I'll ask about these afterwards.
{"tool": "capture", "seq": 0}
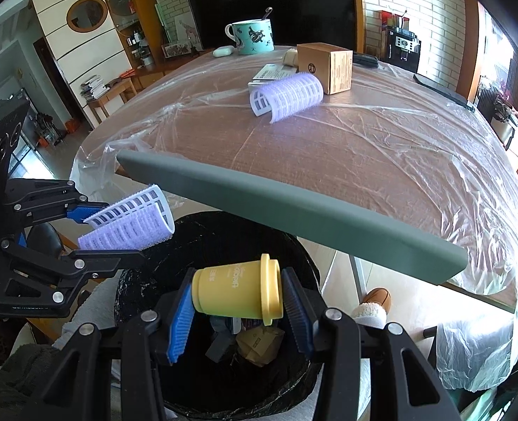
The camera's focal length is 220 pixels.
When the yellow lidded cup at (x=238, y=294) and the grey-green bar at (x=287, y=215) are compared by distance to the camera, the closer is the yellow lidded cup.
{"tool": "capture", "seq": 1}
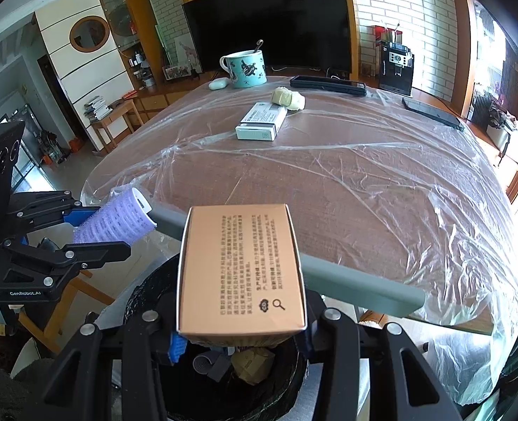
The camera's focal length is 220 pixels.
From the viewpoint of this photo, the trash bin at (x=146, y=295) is 26.5 cm away.
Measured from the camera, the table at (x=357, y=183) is 20.2 cm away.
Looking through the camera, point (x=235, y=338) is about 6.7 cm away.
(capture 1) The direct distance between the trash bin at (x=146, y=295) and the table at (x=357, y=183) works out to 30.8 cm.
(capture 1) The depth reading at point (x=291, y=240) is 8.7 cm.
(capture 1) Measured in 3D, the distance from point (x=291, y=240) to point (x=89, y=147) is 374.4 cm.
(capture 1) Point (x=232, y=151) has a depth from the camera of 26.2 cm.
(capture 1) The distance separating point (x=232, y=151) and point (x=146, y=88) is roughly 269.4 cm.
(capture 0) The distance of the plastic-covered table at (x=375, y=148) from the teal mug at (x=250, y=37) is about 36.8 cm.
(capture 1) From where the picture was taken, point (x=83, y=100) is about 162.4 cm away.
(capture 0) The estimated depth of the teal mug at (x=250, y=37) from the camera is 34.2 cm.
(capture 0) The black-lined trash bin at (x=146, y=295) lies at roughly 24.6 cm from the camera.
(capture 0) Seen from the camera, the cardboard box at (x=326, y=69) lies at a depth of 20.4 cm.
